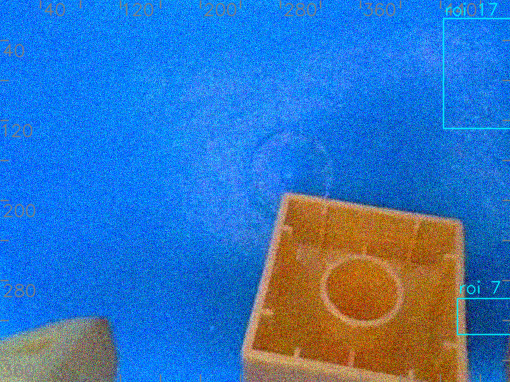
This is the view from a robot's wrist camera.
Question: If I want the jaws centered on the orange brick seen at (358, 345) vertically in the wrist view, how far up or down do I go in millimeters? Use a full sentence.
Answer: In the wrist camera image, the vertical offset of the orange brick seen at (358, 345) from the gripper's pointing line is 3 millimetres up.

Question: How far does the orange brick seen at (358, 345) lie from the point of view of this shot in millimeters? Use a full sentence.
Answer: The estimated depth of the orange brick seen at (358, 345) from the camera is 90 millimetres.

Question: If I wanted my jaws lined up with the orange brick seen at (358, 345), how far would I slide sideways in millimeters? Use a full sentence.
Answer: The off-center distance of the orange brick seen at (358, 345) from the gripper centerline is 7 millimetres to the right.

